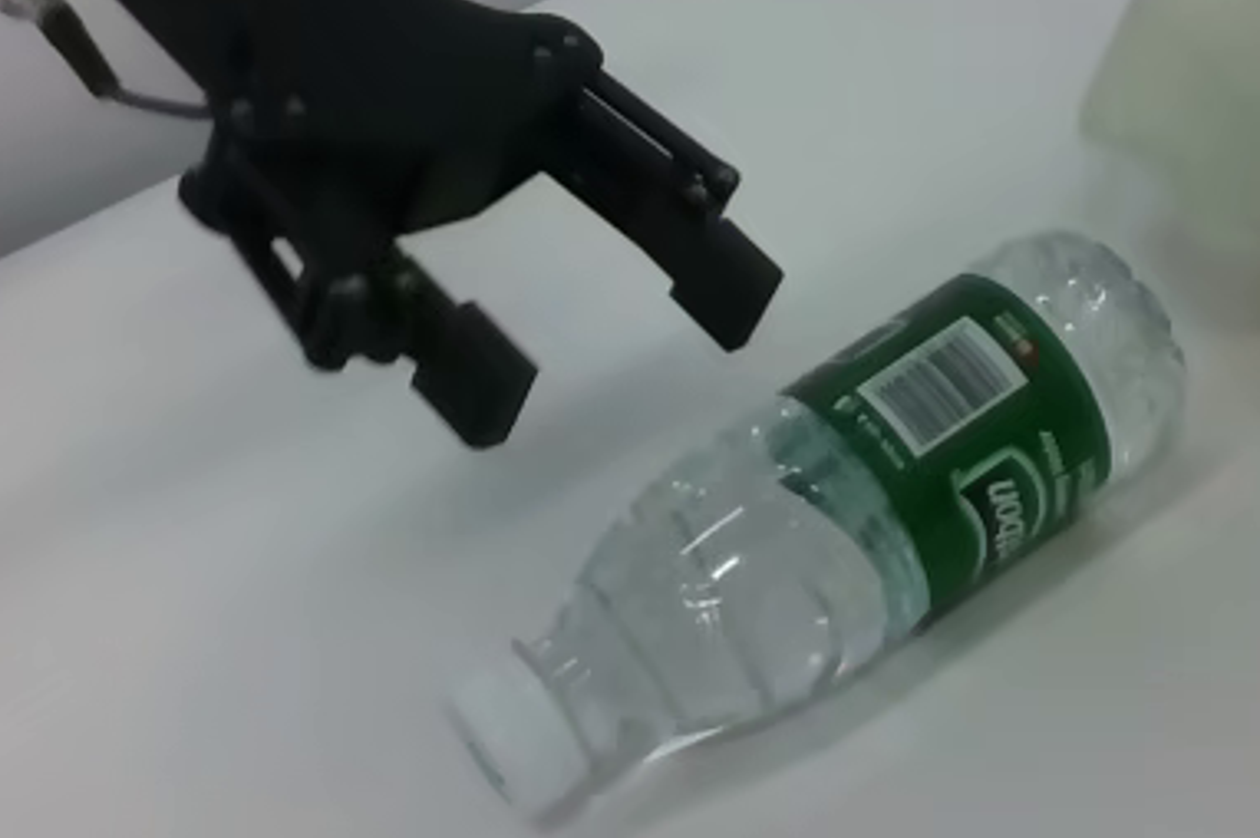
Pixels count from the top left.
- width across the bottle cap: 2 centimetres
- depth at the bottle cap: 41 centimetres
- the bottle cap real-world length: 3 centimetres
